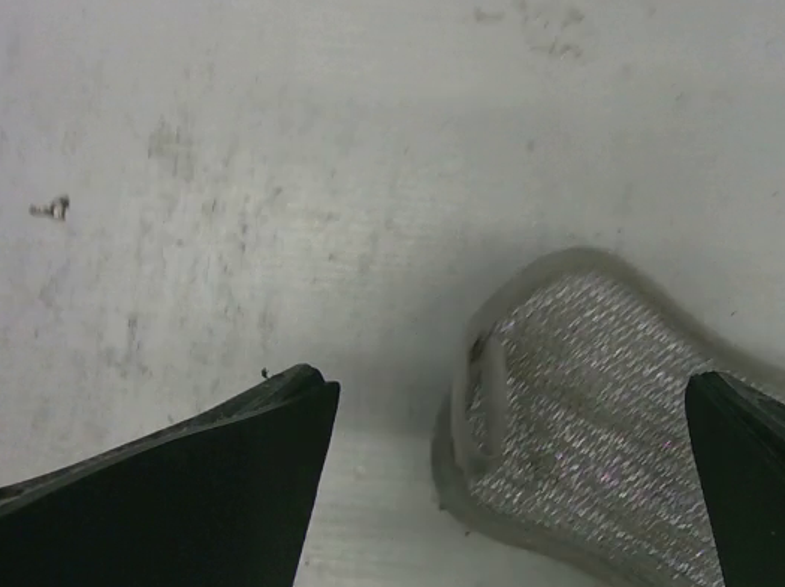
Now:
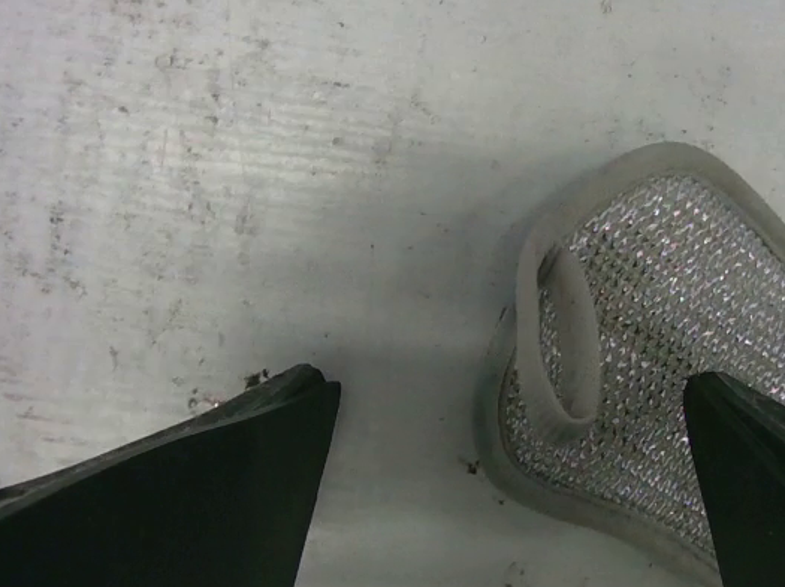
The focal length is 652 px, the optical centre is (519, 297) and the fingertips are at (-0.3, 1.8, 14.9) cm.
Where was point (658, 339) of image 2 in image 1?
[578, 397]
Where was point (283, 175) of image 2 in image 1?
[292, 284]
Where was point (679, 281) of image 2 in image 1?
[591, 352]
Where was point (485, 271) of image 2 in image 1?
[444, 349]
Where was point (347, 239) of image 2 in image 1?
[339, 329]
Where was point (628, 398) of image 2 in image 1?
[556, 444]
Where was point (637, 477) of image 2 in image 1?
[568, 509]
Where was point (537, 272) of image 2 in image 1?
[471, 350]
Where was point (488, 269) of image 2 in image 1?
[446, 348]
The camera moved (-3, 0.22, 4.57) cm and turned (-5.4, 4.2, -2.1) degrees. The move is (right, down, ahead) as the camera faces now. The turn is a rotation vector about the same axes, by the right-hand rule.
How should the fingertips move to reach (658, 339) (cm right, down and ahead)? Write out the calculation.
Same point in image 1: (578, 397)
Lens distortion: small
Corrected for the turn = (578, 397) rotated by (5.4, -4.2, 2.1) degrees = (527, 336)
Disparity in x = 527 - 658 = -131 px
Pixels from centre = 527 - 519 = 8 px
Depth = (focal length × move right - pixels from centre × move ahead) / disparity = (652 × (-3) - 8 × 4.57) / (-131) = (-1956 - 36.56) / (-131) = -1992.56 / (-131) = 15.2 cm
Right of the camera = (x - centre x) × depth / focal length = (658 - 519) × 15.2 / 652 = 3.2 cm
Down from the camera = (y - centre y) × depth / focal length = (339 - 297) × 15.2 / 652 = 1.0 cm
Offset = (right, down, depth) - fingertips = (3.2, 1.0, 15.2) - (-0.3, 1.8, 14.9) = (3.5, -0.8, 0.3) cm
If I closed now, would that point be between the fingertips? maybe
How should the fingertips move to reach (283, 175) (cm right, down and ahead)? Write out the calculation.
Same point in image 1: (292, 284)
Lens distortion: small
Corrected for the turn = (292, 284) rotated by (5.4, -4.2, 2.1) degrees = (237, 211)
Disparity in x = 237 - 283 = -46 px
Pixels from centre = 237 - 519 = -282 px
Depth = (focal length × move right - pixels from centre × move ahead) / disparity = (652 × (-3) - (-282) × 4.57) / (-46) = (-1956 - (-1288.74)) / (-46) = -667.26 / (-46) = 14.5 cm
Right of the camera = (x - centre x) × depth / focal length = (283 - 519) × 14.5 / 652 = -5.2 cm
Down from the camera = (y - centre y) × depth / focal length = (175 - 297) × 14.5 / 652 = -2.7 cm
Offset = (right, down, depth) - fingertips = (-5.2, -2.7, 14.5) - (-0.3, 1.8, 14.9) = (-4.9, -4.5, -0.4) cm
If I closed now, would that point be between the fingertips? no
